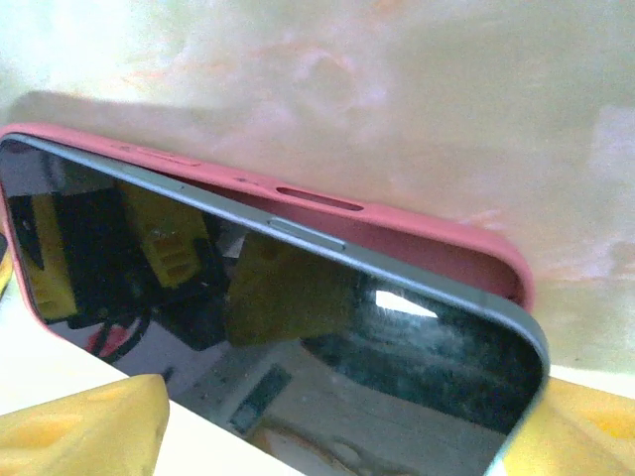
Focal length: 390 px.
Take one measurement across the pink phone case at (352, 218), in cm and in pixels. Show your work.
Physical span: about 11.9 cm
Endpoints: (102, 136), (532, 278)
Span in pixels = sqrt((532 - 102)^2 + (278 - 136)^2) = 453 px
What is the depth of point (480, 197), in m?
0.088
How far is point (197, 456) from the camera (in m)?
0.158
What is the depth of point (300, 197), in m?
0.093
